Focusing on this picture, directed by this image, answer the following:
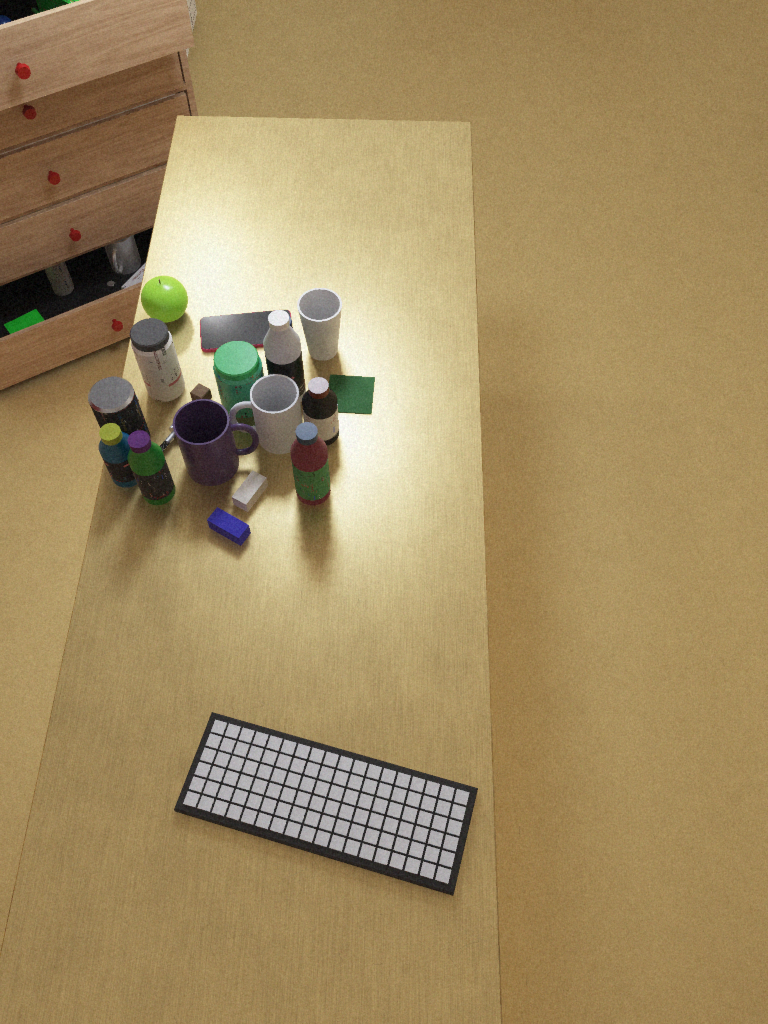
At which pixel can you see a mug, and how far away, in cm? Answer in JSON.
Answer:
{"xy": [273, 424], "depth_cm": 136.0}

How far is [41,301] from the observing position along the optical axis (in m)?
2.405

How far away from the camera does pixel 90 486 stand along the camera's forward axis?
214.4 cm

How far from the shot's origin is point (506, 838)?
1.757m

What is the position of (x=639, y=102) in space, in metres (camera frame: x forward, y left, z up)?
(2.853, -0.790, 1.265)

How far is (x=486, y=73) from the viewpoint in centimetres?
292.0

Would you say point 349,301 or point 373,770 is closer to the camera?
point 373,770

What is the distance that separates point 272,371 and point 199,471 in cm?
19.0

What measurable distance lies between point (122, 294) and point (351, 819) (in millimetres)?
1534

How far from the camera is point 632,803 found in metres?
1.791

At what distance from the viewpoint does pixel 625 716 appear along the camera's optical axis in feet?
6.161

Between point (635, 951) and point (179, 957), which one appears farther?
point (635, 951)

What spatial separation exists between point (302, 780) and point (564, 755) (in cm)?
83.1

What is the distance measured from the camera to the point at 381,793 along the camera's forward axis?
1154 millimetres

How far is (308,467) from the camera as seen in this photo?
1292 mm

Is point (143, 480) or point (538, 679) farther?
point (538, 679)

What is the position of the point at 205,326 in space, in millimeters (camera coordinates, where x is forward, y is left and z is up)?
(1546, 299, 310)

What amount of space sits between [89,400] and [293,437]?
300 millimetres

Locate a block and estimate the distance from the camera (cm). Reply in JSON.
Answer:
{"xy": [229, 526], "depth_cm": 133.6}
